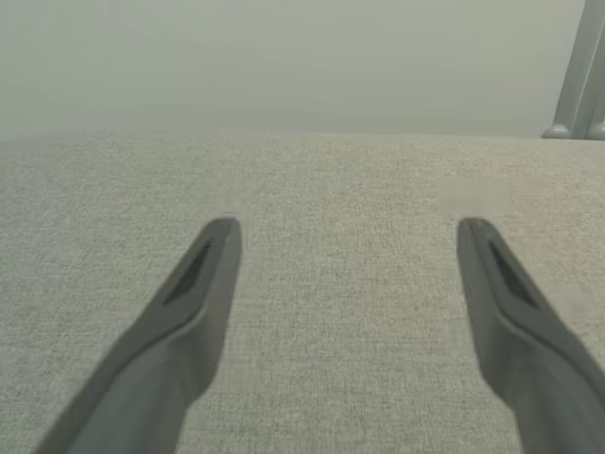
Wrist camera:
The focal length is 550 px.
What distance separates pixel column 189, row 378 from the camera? 8.1 cm.
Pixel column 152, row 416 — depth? 7.1 cm.
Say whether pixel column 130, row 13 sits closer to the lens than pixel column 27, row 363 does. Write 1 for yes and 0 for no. 0
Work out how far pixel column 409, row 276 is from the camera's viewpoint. 28.2 cm.
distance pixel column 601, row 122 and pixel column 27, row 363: 78.3 cm.
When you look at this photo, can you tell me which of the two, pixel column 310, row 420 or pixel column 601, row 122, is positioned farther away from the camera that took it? Pixel column 601, row 122.
